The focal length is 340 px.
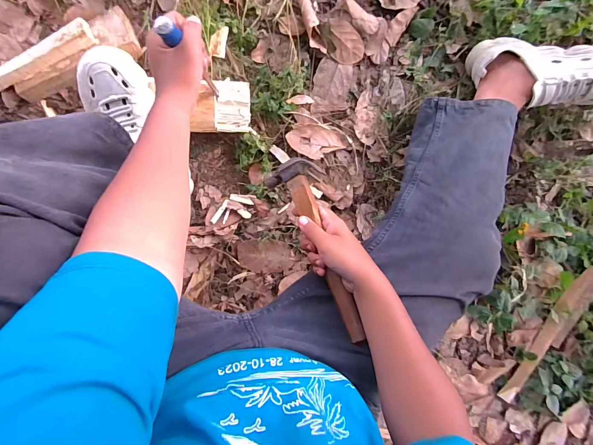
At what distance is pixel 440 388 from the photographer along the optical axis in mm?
404

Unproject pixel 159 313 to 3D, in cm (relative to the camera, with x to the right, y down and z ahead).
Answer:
(-10.6, 7.0, 26.4)

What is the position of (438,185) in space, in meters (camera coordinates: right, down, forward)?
(0.238, -0.061, 0.573)

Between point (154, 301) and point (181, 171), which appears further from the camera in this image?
point (181, 171)

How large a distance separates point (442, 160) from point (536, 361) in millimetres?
597

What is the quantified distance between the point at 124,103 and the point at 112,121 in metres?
0.068

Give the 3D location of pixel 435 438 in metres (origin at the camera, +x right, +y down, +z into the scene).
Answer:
(0.155, 0.242, 0.382)

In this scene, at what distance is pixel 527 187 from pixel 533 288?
248 mm

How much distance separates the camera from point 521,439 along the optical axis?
2.860ft

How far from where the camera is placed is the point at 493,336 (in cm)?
82.8

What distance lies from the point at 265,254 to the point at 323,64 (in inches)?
16.13

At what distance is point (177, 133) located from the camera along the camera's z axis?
0.396m

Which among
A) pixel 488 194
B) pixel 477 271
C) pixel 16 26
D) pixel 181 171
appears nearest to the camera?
pixel 181 171

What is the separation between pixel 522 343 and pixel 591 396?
25.2 centimetres

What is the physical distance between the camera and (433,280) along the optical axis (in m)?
0.488

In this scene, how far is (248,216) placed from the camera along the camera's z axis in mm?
693

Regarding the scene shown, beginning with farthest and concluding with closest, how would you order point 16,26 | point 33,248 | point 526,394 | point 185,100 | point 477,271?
point 526,394 → point 16,26 → point 477,271 → point 185,100 → point 33,248

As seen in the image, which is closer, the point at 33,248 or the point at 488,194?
the point at 33,248

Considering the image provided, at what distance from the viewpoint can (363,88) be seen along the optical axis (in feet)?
2.360

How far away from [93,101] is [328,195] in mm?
453

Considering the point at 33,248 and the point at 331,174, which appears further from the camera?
the point at 331,174

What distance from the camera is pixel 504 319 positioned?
73.9 cm

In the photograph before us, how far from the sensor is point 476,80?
0.700 metres
